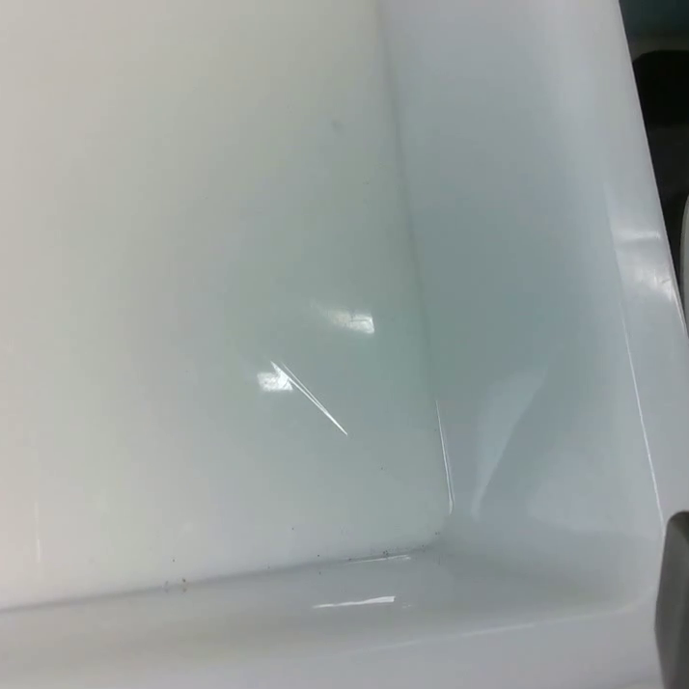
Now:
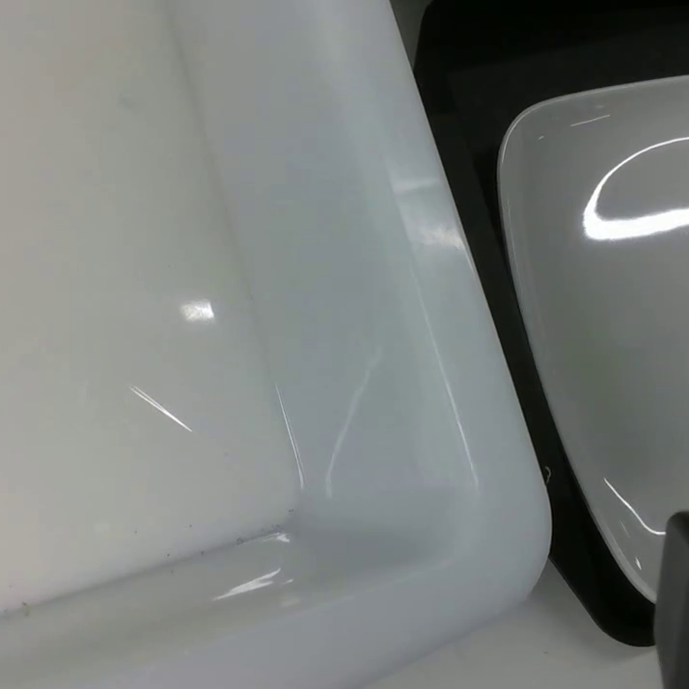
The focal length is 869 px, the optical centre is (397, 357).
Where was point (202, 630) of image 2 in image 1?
[385, 638]
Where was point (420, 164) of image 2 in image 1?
[642, 217]
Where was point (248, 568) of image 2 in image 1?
[394, 581]
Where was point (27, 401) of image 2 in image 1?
[208, 389]
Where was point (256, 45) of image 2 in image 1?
[478, 81]
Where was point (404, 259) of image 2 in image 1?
[615, 305]
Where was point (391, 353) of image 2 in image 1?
[583, 395]
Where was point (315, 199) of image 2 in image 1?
[519, 234]
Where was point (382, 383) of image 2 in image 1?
[567, 423]
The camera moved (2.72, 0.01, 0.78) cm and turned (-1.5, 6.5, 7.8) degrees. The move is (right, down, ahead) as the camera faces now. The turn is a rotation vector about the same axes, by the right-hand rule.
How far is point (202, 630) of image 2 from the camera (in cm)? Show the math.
Match in image 1: (385, 638)
Lens distortion: small
With the camera's turn undone = (385, 638) rotated by (1.5, -6.5, -7.8) degrees = (323, 620)
Parallax in x = 323 - 202 = 121 px
Pixels from centre = 323 - 397 = -74 px
Depth = (focal length * move right - pixels from centre * move ahead) / parallax = (869 * 2.72 - (-74) * 0.78) / 121 = (2363.68 - (-57.72)) / 121 = 2421.4 / 121 = 20.0 cm
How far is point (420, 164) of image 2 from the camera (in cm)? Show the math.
Match in image 1: (642, 217)
Lens distortion: small
With the camera's turn undone = (642, 217) rotated by (1.5, -6.5, -7.8) degrees = (518, 172)
Parallax in x = 518 - 420 = 98 px
Pixels from centre = 518 - 397 = 121 px
Depth = (focal length * move right - pixels from centre * move ahead) / parallax = (869 * 2.72 - 121 * 0.78) / 98 = (2363.68 - 94.38) / 98 = 2269.3 / 98 = 23.2 cm
